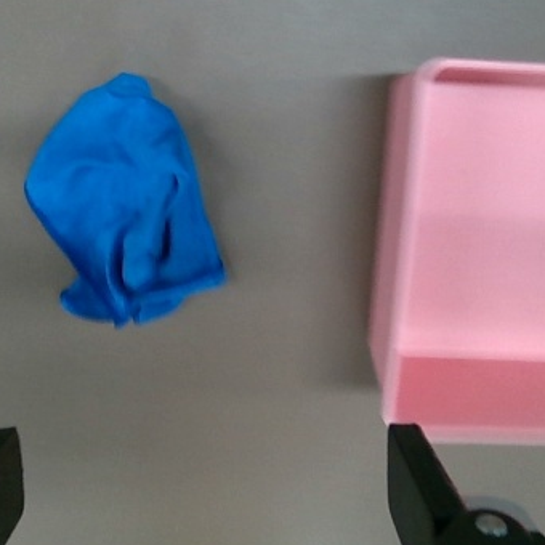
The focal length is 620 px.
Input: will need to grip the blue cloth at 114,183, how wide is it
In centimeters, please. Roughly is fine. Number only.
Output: 12
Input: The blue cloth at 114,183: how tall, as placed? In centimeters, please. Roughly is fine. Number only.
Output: 4
